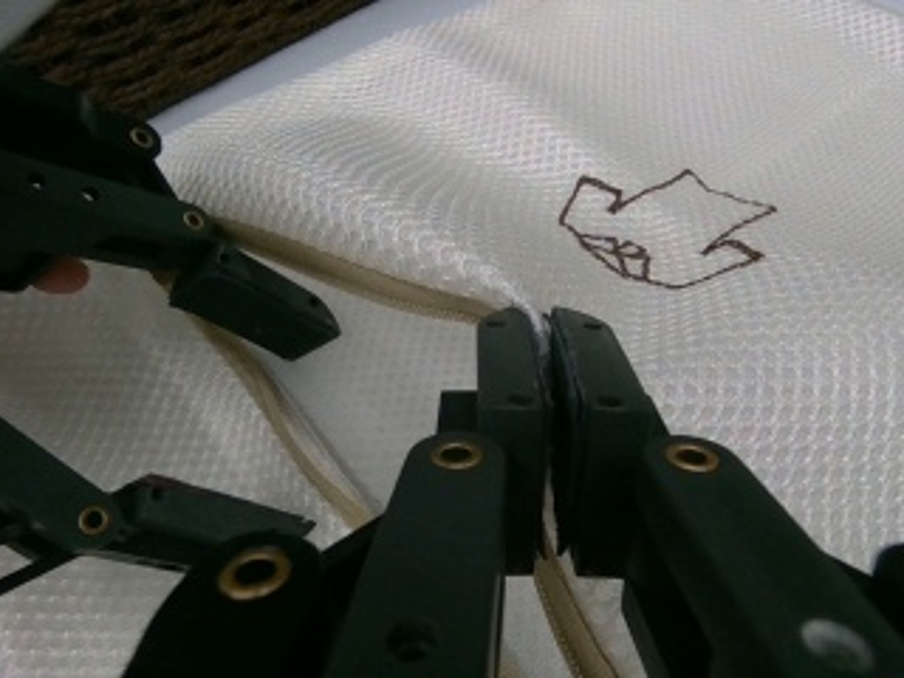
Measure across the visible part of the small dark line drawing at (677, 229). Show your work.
Physical size ≈ 6.5 cm
Opposite edges: (569, 202), (759, 250)
Size in the image = √((759 - 569)² + (250 - 202)²) = 196 px
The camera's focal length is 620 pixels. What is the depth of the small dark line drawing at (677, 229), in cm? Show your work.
Depth = focal length × physical size / size in the image = 620 × 6.5 / 196 = 20.6 cm
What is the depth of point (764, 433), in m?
0.153
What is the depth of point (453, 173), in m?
0.203
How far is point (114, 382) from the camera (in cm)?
17.5
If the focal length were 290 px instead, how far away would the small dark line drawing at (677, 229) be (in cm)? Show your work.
Depth = focal length × physical size / size in the image = 290 × 6.5 / 196 = 9.6 cm
